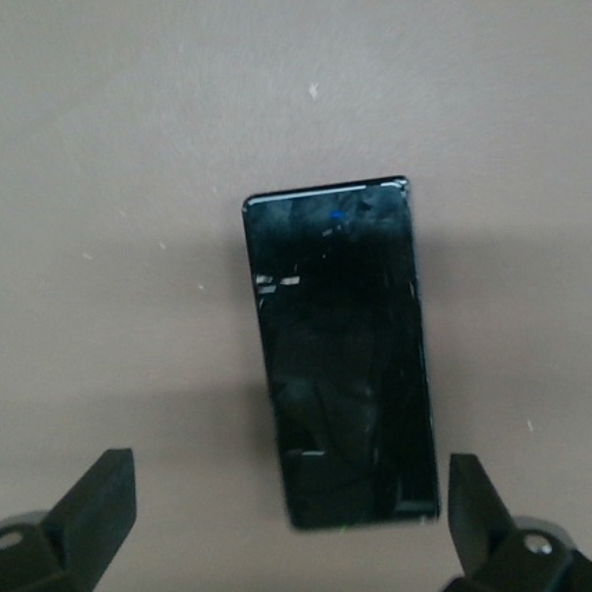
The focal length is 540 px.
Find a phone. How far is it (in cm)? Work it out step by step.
Pixel: (333, 265)
Edges: (324, 186), (357, 524)
Size in pixels = sqrt((357 - 324)^2 + (524 - 186)^2) = 340 px
Actual size: about 15.1 cm
Depth = focal length * actual size / size in pixels = 540 * 15.1 / 340 = 24.0 cm
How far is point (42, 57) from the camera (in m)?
0.22
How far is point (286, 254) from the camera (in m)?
0.22
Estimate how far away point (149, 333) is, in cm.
23.8
